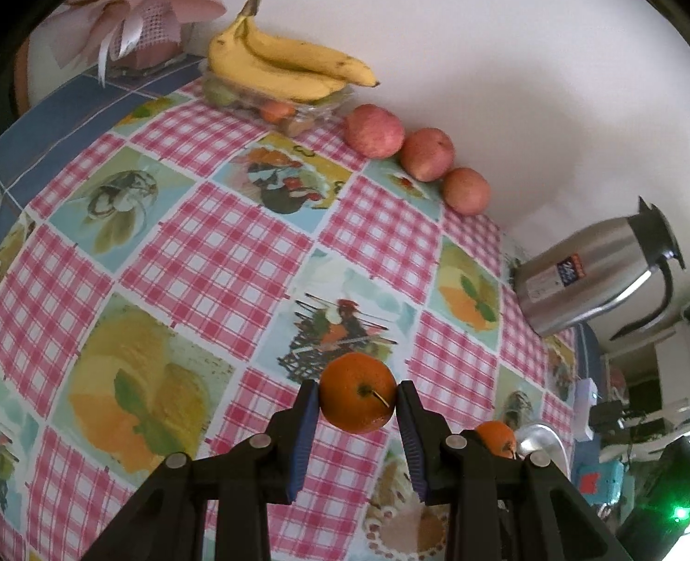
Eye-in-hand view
what depth is the spot at (454, 315) at
[cm]
29.2 cm

Give the 3D distance separating the spot at (454, 315) and the spot at (130, 276). [cm]
31.1 cm

For the orange ball at pixel (497, 437) and the spot at (522, 261), which is farther from the camera?
The spot at (522, 261)

Give me the depth of the spot at (495, 200). [cm]
41.4 cm

Given the spot at (382, 301) and the spot at (188, 370), return the one closer to the camera.
The spot at (188, 370)

Do you think the spot at (525, 385) or the spot at (130, 276) is closer to the camera?
The spot at (130, 276)

